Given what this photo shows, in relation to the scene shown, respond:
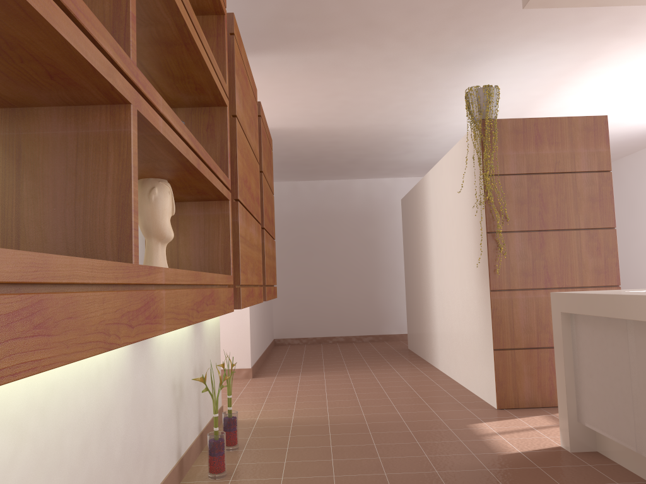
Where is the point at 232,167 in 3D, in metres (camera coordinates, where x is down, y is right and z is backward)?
(-0.30, -0.36, -2.22)

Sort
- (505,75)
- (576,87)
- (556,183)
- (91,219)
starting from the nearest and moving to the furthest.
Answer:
(91,219) < (556,183) < (505,75) < (576,87)

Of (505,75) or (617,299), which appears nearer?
(617,299)

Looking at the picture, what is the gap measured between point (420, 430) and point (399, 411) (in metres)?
0.51

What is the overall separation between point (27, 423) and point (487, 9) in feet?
10.6

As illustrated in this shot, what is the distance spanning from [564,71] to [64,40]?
4498mm

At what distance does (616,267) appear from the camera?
12.6ft

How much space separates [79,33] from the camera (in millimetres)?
722

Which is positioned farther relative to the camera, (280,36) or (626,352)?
(280,36)

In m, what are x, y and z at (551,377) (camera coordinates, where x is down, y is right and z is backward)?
(0.92, 1.54, -3.79)

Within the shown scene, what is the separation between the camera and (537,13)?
11.3ft

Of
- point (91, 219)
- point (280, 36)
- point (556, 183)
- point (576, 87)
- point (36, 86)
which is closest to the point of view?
point (36, 86)

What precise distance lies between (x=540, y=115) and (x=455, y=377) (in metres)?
2.75

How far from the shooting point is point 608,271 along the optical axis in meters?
3.85

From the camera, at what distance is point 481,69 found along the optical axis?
14.1 ft

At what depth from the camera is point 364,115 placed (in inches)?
212

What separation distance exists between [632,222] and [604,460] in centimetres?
588

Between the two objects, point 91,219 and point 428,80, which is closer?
point 91,219

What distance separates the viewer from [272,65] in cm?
410

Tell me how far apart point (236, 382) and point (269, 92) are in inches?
105

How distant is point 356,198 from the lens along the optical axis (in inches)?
340

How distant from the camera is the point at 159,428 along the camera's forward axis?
2304 mm

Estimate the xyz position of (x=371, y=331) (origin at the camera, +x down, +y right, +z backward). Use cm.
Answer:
(136, 73, -848)
